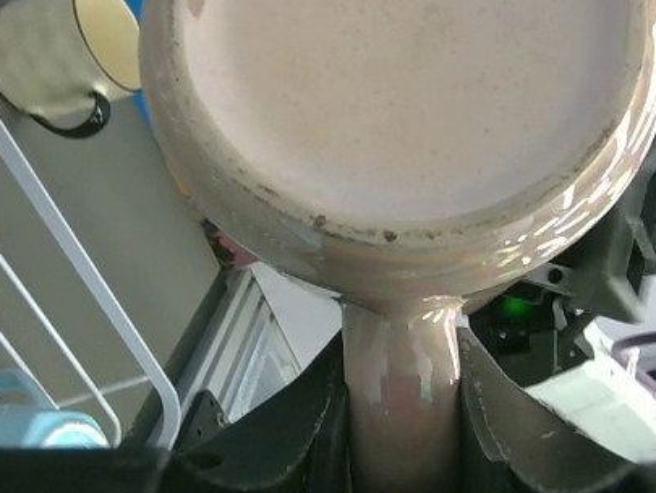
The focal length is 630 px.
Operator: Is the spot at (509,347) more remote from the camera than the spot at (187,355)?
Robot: no
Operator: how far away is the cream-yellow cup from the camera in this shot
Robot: The distance between the lens and the cream-yellow cup is 459 millimetres.
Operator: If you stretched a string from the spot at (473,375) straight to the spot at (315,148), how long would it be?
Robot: Measured in 3D, the distance from the spot at (473,375) to the spot at (315,148) is 47 millimetres.
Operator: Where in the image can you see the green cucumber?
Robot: There isn't a green cucumber in this view.
